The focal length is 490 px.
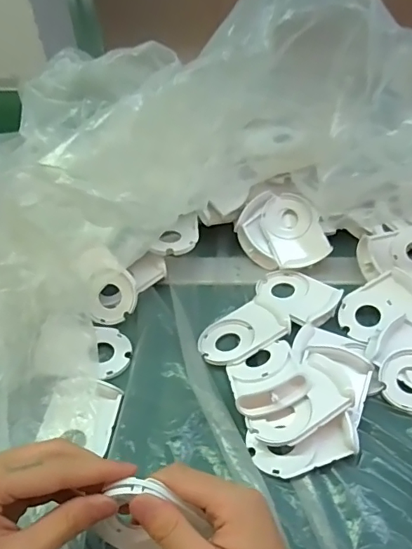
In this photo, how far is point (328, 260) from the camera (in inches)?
20.40

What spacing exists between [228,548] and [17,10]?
198.0 centimetres

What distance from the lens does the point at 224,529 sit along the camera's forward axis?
9.95 inches

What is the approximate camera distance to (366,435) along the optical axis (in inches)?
14.48

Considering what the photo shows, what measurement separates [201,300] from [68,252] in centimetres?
13.0

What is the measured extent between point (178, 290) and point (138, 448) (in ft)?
0.577

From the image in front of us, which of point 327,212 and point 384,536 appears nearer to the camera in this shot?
point 384,536

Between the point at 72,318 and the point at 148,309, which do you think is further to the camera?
the point at 148,309

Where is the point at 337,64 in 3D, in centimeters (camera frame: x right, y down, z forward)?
(11.9, -18.5, 46.7)

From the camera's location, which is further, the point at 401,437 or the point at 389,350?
the point at 389,350

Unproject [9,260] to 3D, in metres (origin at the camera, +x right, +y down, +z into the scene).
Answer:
(-0.146, -0.008, 0.381)

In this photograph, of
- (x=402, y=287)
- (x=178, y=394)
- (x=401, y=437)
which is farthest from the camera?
(x=402, y=287)

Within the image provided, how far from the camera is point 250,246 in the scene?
0.522 meters

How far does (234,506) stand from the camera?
10.08 inches

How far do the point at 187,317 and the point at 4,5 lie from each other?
1.729 meters

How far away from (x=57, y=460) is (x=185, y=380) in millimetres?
166

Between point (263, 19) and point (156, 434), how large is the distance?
13.34 inches

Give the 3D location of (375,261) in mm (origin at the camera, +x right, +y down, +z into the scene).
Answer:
(166, -12, 481)

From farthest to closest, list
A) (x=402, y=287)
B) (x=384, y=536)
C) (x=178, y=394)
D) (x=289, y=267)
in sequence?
1. (x=289, y=267)
2. (x=402, y=287)
3. (x=178, y=394)
4. (x=384, y=536)

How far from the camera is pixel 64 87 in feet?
1.773

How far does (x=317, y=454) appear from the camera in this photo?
1.150ft

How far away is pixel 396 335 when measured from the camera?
41.8cm

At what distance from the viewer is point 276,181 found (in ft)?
1.778
